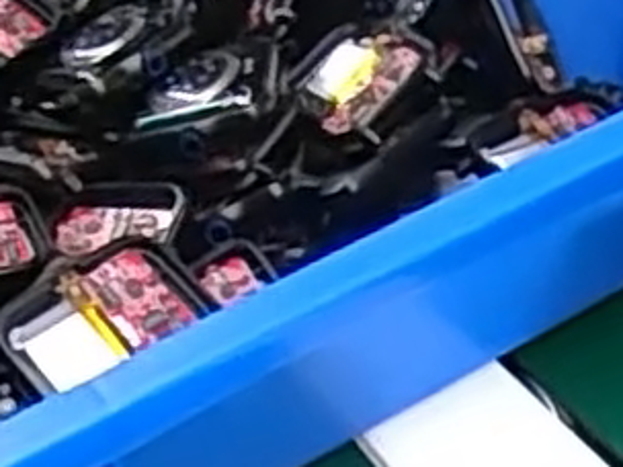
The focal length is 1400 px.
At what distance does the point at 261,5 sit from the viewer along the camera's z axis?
0.385 metres

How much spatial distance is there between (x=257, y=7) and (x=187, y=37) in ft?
0.075

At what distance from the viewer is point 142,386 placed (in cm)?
25.8

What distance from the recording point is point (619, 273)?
0.353 meters

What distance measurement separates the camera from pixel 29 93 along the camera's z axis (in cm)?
37.6

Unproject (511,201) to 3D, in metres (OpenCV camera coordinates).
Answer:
(0.041, -0.007, 0.293)

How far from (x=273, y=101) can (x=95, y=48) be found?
0.057 metres

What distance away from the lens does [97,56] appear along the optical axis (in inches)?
14.84

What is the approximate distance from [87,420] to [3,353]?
0.040 m

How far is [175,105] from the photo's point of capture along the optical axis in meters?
0.361

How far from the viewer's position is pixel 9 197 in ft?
1.103

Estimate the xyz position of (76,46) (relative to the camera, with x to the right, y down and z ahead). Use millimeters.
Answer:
(-65, -52, 382)

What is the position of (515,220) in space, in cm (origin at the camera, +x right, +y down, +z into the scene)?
(4.2, -0.3, 29.6)

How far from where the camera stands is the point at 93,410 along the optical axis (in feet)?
0.838

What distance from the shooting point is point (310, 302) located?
27.5cm
